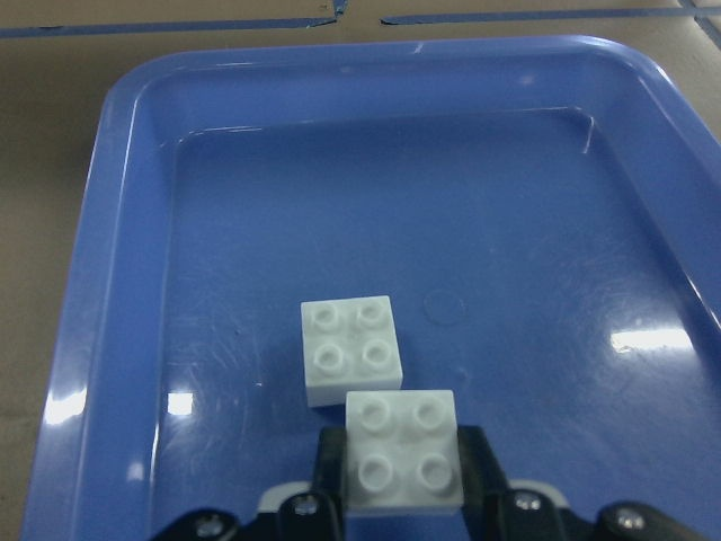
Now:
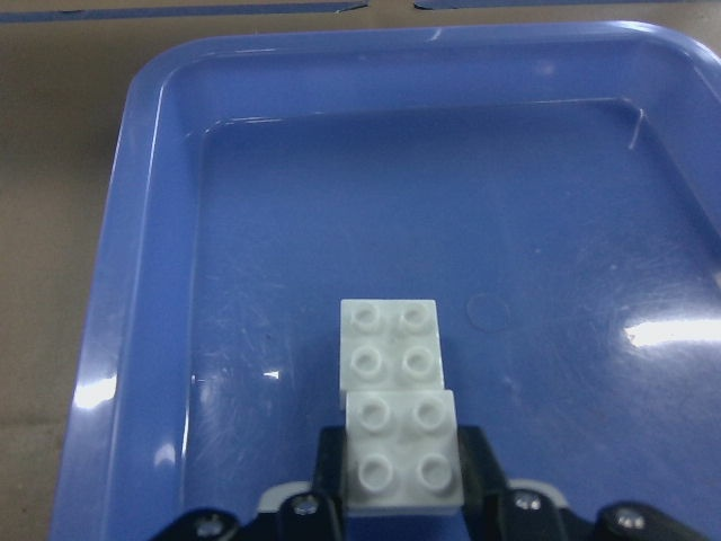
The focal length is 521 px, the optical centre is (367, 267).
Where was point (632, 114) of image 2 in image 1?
[585, 122]
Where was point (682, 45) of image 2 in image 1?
[628, 58]
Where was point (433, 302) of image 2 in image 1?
[387, 298]
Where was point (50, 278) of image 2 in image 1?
[28, 281]
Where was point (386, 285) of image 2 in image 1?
[350, 284]
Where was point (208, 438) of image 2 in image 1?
[178, 428]
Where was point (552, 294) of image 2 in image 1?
[505, 290]
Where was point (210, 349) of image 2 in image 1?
[181, 346]
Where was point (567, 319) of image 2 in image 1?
[518, 313]
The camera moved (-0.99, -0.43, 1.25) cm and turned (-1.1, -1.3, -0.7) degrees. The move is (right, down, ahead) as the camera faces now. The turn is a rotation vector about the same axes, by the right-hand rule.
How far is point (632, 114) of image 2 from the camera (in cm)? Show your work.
Match in image 1: (585, 122)
Lens distortion: small
Corrected for the turn = (585, 122) rotated by (1.1, 1.3, 0.7) degrees = (602, 112)
Disparity in x = 602 - 632 = -30 px
Pixels from centre = 602 - 367 = 235 px
Depth = (focal length * move right - pixels from centre * move ahead) / disparity = (521 * (-0.99) - 235 * 1.25) / (-30) = (-515.79 - 293.75) / (-30) = -809.54 / (-30) = 27.0 cm
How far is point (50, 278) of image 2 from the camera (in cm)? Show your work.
Match in image 1: (28, 281)
Lens distortion: small
Corrected for the turn = (28, 281) rotated by (1.1, 1.3, 0.7) degrees = (45, 267)
Disparity in y = 267 - 278 = -11 px
Pixels from centre = 267 - 267 = 0 px
Depth = (focal length * move down - pixels from centre * move ahead) / disparity = (521 * (-0.43) - 0 * 1.25) / (-11) = (-224.03 - 0) / (-11) = -224.03 / (-11) = 20.4 cm
